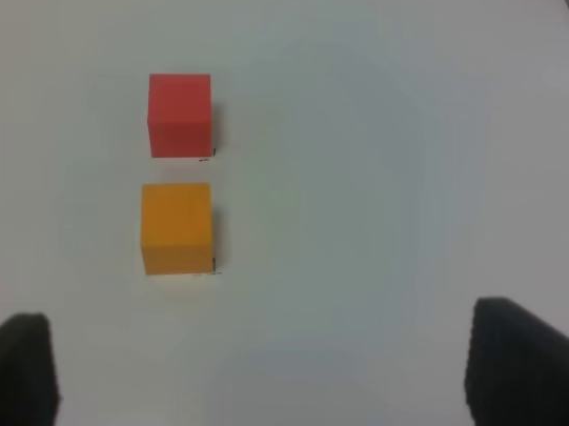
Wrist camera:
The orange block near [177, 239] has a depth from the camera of 36.0 centimeters.
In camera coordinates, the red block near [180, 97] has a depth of 41.9 centimeters.
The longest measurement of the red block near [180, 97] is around 5.6 centimeters.
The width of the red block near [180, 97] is 4.0 centimeters.
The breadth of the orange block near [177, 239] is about 4.0 centimeters.
